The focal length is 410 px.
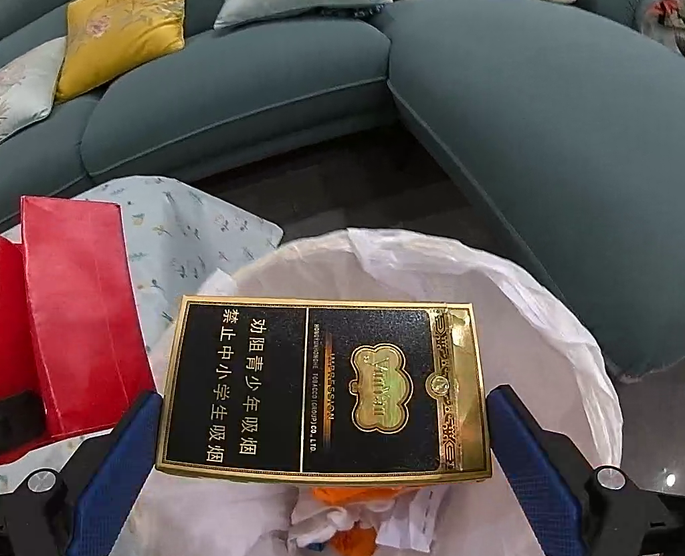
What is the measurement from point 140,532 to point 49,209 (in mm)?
149

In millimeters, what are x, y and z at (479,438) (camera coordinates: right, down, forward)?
(37, 43, 102)

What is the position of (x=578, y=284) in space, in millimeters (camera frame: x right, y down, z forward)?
(250, 6, 387)

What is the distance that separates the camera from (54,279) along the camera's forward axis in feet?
0.394

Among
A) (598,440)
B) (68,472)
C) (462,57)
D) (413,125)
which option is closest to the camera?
(68,472)

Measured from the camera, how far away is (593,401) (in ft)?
0.550

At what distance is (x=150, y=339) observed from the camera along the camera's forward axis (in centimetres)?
26.4

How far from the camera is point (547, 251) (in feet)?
1.400

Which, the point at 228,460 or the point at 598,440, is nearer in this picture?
the point at 228,460

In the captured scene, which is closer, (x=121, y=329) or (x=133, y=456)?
(x=133, y=456)

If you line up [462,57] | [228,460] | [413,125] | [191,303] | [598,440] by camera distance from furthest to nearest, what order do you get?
[413,125] → [462,57] → [598,440] → [191,303] → [228,460]

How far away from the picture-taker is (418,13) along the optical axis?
2.620ft

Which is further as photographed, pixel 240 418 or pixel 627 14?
pixel 627 14

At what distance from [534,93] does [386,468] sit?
1.838ft

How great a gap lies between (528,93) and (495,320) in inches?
16.55

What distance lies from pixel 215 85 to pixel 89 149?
30.2 cm

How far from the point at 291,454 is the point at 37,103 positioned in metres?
1.168

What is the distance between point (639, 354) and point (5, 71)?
5.138ft

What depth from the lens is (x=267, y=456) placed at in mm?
99

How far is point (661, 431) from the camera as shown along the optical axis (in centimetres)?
53.4

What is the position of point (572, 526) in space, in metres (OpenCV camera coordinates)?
(0.043, 0.046, 0.058)

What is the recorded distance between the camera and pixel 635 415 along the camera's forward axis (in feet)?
1.858

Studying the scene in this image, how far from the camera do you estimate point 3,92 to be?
2.556 ft
